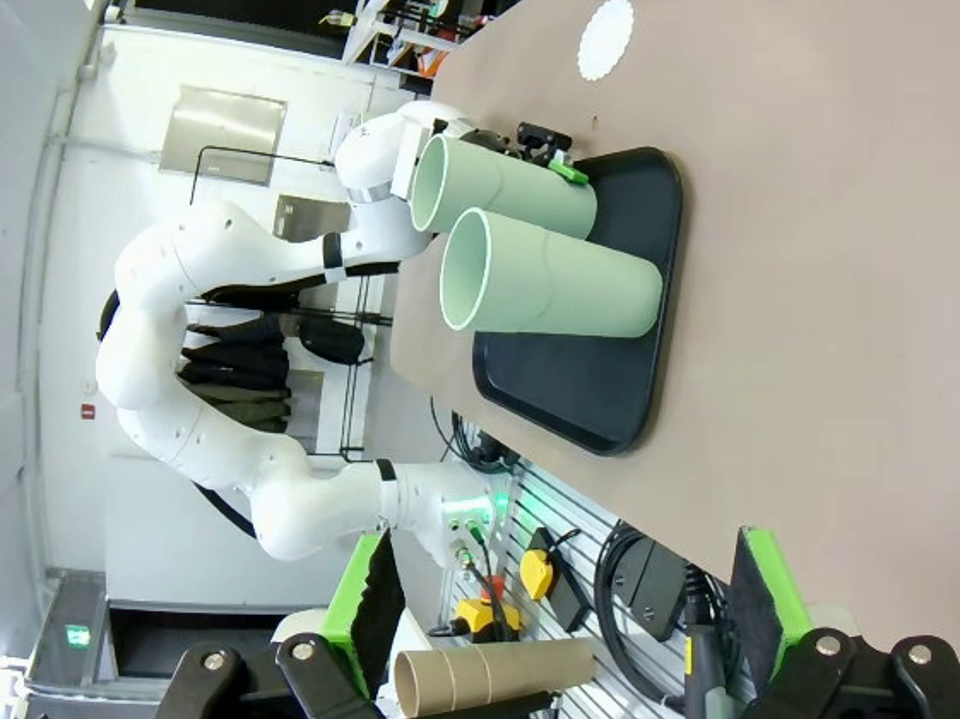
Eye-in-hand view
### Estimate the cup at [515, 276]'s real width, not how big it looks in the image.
7.2 centimeters

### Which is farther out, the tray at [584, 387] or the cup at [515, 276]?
the tray

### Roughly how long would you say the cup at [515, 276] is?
17.0 centimeters

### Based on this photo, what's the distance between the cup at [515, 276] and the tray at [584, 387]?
18.9 centimeters

